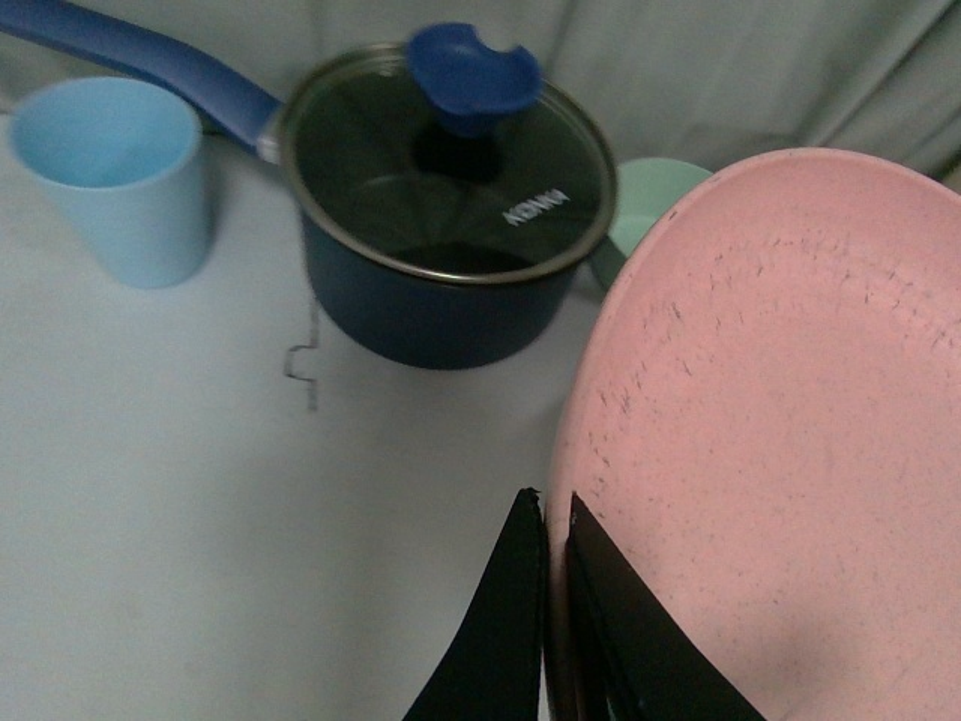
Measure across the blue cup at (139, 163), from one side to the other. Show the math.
True size ≈ 7.6 cm
Edge pixels: (67, 220), (197, 118)
Size in the image = sqrt((197 - 67)^2 + (220 - 118)^2) = 165 px
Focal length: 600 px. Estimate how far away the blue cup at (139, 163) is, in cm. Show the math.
Depth = focal length * true size / size in the image = 600 * 7.6 / 165 = 27.6 cm
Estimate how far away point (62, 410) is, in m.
0.28
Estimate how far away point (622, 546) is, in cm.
11.9
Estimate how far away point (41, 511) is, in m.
0.26
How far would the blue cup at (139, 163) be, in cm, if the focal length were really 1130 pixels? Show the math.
Depth = focal length * true size / size in the image = 1130 * 7.6 / 165 = 52.0 cm
